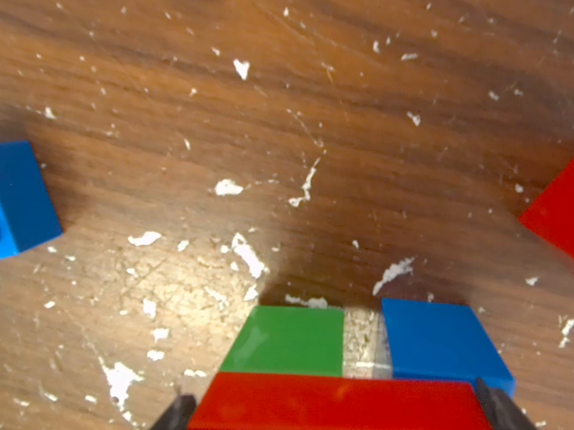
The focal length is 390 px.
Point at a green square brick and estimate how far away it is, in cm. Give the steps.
Pixel: (291, 339)
Opposite edges: (236, 338), (342, 342)
Size in pixels = sqrt((342 - 236)^2 + (342 - 338)^2) = 106 px
True size: about 3.0 cm
Distance from the camera = focal length * true size / size in pixels = 390 * 3.0 / 106 = 11.0 cm
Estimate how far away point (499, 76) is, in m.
0.122
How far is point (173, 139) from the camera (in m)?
0.128
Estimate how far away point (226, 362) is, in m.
0.100
